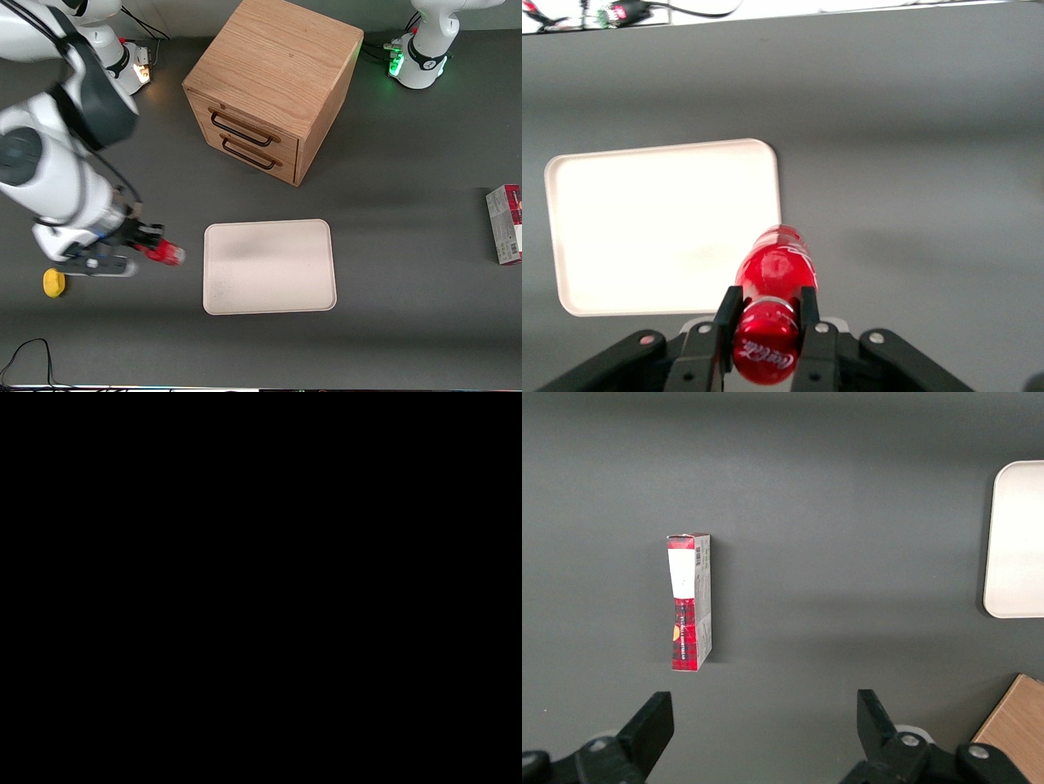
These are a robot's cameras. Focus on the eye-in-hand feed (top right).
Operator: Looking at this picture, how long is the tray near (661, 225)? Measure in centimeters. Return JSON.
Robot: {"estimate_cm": 36.8}
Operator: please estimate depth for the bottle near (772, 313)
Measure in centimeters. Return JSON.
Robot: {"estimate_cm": 11.8}
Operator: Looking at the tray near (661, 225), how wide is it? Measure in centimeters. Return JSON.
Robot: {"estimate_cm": 25.9}
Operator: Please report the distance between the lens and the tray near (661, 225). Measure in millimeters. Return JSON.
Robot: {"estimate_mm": 486}
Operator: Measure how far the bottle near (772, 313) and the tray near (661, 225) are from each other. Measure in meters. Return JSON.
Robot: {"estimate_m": 0.414}
